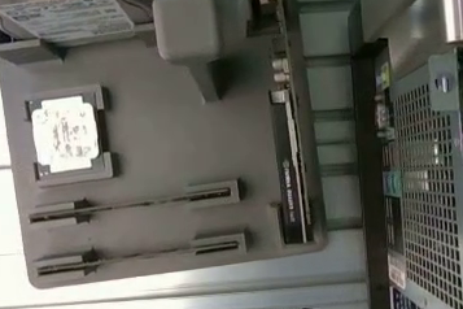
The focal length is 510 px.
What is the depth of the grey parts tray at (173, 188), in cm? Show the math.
Real size ≈ 21.4 cm
Edge pixels: (10, 149), (309, 106)
Size in the image = sqrt((309 - 10)^2 + (149 - 106)^2) = 302 px
Distance from the camera = focal length * real size / size in the image = 510 * 21.4 / 302 = 36.1 cm
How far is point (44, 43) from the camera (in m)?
0.33
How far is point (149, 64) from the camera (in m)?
0.36
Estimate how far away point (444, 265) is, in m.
0.25
